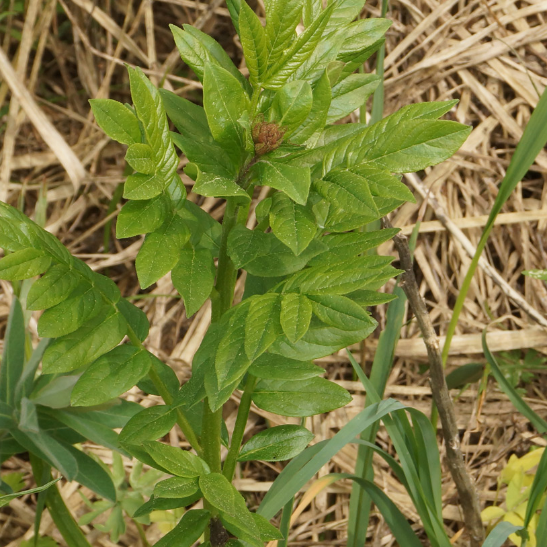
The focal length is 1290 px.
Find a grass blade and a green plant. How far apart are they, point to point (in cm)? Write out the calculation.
Grass blade: at (319, 457), depth ≈ 66.2 cm
Green plant: at (205, 265), depth ≈ 54.2 cm
Gap across the image ≈ 10.4 cm
Depth gap = 66.2 - 54.2 = 12.0 cm
Distance = √(gap across the image² + depth gap²) = √(10.4² + 12.0²) = 15.9 cm
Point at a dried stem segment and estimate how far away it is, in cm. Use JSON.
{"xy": [443, 401], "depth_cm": 74.2}
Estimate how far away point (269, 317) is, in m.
0.526
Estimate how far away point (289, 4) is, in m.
0.512
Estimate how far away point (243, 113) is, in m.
0.524
